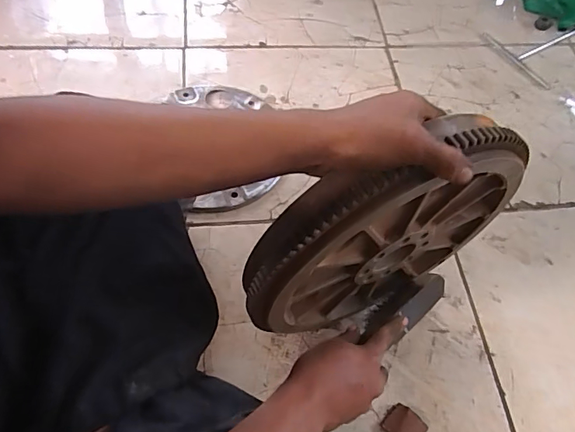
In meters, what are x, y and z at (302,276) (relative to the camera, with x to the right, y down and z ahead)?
(0.012, 0.053, 0.379)

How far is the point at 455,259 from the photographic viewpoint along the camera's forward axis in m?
0.66

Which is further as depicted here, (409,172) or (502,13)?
(502,13)

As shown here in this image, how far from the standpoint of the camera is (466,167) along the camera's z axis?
337mm

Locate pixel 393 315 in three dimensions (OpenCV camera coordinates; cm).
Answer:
(12.4, 11.8, 51.3)

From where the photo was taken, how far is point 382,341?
469 mm

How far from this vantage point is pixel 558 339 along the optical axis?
60.3cm

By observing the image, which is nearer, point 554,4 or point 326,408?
point 326,408

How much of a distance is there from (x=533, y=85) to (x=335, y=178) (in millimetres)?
736

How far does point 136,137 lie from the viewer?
31.8cm

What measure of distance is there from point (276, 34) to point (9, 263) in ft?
2.32

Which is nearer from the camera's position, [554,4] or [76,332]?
[76,332]

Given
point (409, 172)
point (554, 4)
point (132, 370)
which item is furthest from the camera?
point (554, 4)

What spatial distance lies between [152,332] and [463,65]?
80.7 cm

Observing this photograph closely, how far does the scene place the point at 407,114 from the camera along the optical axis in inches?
12.96

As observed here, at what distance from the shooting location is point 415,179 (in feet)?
1.11

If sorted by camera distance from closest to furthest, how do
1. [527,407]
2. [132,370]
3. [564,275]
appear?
[132,370] → [527,407] → [564,275]

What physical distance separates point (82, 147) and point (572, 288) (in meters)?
0.67

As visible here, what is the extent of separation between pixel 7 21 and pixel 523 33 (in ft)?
3.44

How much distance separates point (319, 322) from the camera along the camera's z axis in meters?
0.54

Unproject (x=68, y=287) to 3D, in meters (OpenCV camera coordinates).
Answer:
(-0.210, 0.070, 0.428)

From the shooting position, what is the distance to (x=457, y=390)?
22.25 inches

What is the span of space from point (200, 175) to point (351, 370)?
0.773 ft
